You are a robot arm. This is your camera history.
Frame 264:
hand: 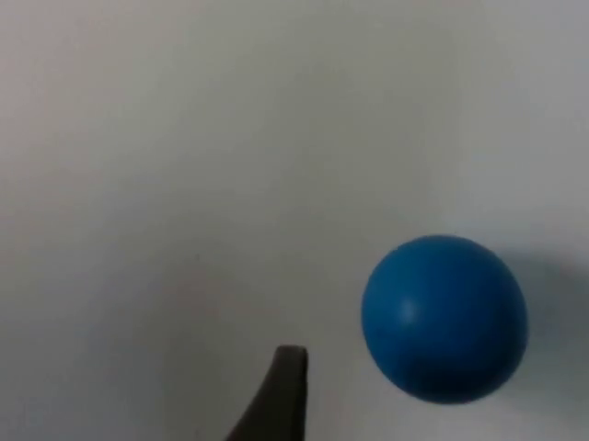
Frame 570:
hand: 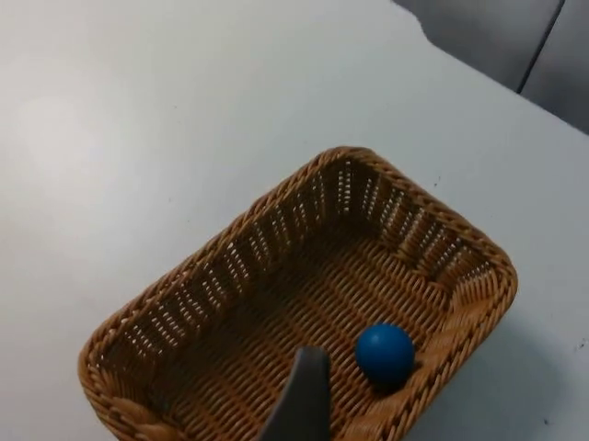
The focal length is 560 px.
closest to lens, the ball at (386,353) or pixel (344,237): The ball at (386,353)
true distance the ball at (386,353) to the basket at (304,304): 92mm
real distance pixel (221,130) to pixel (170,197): 99mm
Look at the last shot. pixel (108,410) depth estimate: 368mm
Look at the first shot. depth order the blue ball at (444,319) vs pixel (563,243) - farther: Pixel (563,243)
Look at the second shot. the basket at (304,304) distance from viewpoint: 481mm
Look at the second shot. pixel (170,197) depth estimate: 543mm
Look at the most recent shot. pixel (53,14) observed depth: 679mm
